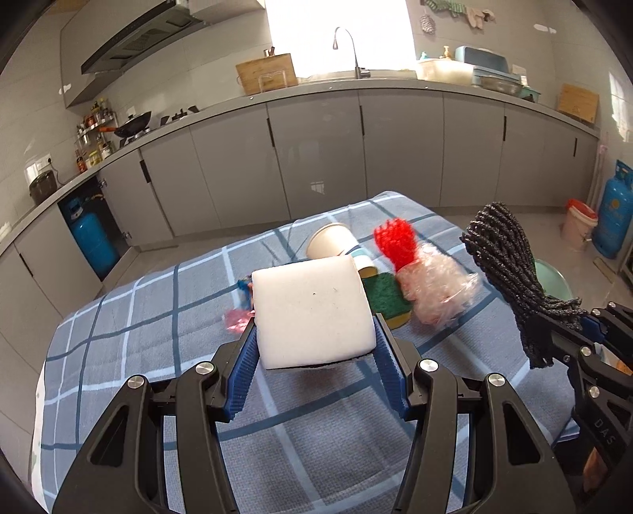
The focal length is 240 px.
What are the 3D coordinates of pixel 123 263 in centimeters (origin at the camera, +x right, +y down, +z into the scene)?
(-141.8, 3.3, 141.8)

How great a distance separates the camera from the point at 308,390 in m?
0.22

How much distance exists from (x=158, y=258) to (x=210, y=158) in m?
0.83

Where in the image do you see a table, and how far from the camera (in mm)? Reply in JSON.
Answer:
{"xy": [118, 336], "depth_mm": 299}

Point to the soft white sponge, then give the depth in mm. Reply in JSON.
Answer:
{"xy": [312, 312], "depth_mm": 114}

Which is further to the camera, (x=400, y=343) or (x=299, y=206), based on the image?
(x=299, y=206)

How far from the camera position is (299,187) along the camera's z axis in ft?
4.05

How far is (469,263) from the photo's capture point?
32.2cm

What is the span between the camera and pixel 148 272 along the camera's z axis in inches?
53.61

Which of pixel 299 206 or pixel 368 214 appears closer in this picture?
pixel 368 214

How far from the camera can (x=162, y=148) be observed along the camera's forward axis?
1075 mm

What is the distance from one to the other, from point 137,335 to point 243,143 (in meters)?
1.05

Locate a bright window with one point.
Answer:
[336, 35]

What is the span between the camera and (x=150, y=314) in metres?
0.33

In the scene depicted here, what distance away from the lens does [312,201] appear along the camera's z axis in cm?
128.1

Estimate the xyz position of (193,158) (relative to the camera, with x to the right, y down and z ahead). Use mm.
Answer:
(-650, -545, 1128)

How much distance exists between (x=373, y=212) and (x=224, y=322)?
34.0 centimetres

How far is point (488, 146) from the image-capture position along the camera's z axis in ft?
3.20

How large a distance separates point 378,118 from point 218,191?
920mm

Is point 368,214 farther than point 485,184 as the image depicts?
No

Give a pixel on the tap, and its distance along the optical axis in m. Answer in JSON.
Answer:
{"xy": [358, 71], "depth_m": 1.147}
